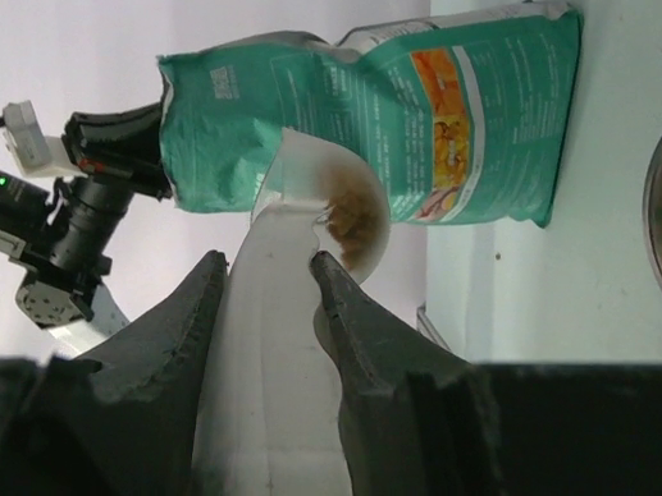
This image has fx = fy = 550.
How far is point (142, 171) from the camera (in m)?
0.484
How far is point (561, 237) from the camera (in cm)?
52.0
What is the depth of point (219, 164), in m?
0.424
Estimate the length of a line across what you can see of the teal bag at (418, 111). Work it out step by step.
Actual span ≈ 34.3 cm
Endpoints: (164, 106), (568, 114)
Span in the image = √((568 − 164)² + (114 − 106)²) = 404 px
